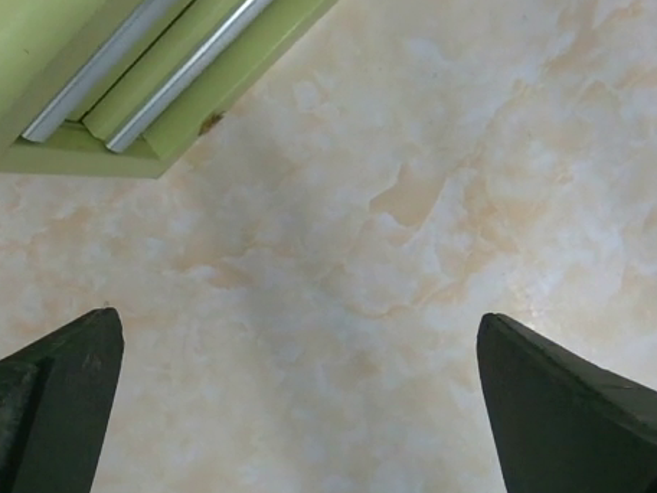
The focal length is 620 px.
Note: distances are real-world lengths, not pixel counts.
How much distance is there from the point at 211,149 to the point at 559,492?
0.29m

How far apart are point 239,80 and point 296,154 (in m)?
0.05

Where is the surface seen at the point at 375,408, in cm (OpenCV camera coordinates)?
(2.6, 9.1, 35.2)

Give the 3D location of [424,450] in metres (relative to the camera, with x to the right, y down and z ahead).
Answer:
(0.053, 0.114, 0.349)

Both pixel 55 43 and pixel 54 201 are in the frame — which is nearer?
pixel 55 43

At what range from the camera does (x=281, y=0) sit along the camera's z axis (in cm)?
31.5

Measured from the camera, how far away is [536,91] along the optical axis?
322mm

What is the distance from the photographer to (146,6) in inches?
8.48

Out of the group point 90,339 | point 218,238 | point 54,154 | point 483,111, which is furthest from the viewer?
point 218,238

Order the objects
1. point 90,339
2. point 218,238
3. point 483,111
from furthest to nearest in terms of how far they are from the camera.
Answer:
point 218,238, point 483,111, point 90,339

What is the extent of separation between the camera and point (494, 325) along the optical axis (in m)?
0.14

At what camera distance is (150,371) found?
0.38 m

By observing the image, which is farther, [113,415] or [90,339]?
[113,415]

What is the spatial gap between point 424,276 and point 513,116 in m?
0.10

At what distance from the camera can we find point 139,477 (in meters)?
0.39

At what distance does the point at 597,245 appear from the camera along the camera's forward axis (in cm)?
32.3

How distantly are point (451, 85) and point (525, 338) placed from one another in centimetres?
23.1

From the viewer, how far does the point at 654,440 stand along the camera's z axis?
0.256ft

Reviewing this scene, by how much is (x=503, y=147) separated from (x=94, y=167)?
20.5 cm

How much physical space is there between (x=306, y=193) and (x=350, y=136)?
0.131 ft

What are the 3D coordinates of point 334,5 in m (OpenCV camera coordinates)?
(0.003, -0.130, 0.336)

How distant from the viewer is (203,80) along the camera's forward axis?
1.083 ft
